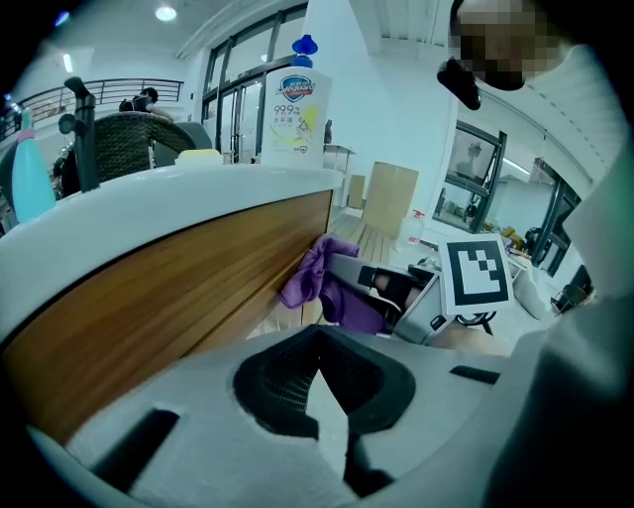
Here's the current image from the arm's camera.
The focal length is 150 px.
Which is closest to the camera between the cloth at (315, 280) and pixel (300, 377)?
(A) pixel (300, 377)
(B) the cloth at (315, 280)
A

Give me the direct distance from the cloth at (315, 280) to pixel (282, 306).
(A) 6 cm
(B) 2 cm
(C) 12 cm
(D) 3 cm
A

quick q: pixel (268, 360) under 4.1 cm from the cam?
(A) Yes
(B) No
B

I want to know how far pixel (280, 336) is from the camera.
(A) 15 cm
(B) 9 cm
B

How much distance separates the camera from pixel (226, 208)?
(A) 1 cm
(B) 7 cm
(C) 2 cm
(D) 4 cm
B

